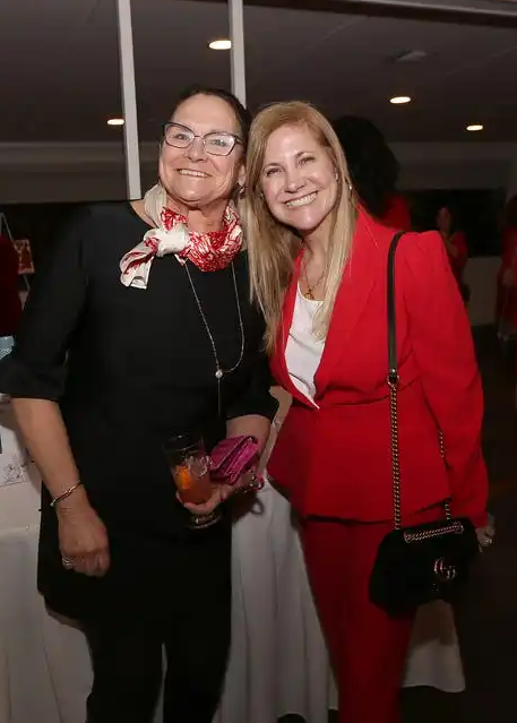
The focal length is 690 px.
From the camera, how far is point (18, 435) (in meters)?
1.59

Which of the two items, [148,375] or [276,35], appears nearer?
[148,375]

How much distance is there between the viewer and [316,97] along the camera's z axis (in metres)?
2.79

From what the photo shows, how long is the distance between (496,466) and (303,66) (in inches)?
86.1

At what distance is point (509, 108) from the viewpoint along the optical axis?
11.0 ft

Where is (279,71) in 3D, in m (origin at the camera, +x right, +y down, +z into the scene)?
(0.08, -1.10, 2.62)

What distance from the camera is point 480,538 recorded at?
1483mm

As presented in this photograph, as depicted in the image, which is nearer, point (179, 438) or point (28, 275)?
point (179, 438)

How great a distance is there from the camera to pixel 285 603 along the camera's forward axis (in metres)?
1.78

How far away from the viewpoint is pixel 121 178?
2.37 m

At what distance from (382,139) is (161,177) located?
53.5 inches

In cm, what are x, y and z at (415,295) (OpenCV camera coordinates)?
(29, -12, 128)

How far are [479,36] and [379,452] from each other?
2.23 meters

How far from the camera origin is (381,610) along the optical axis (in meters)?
1.38

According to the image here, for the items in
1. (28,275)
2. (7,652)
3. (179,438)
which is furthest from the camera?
(28,275)

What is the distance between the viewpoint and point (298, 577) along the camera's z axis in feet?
5.83

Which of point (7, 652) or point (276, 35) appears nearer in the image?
point (7, 652)

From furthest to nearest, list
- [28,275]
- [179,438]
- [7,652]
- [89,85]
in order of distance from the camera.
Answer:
[89,85], [28,275], [7,652], [179,438]

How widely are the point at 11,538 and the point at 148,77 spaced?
157cm

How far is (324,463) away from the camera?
1393 millimetres

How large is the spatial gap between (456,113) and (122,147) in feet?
5.51

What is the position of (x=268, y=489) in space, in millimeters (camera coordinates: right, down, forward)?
(25, 312, 1683)

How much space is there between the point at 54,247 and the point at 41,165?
1.46m
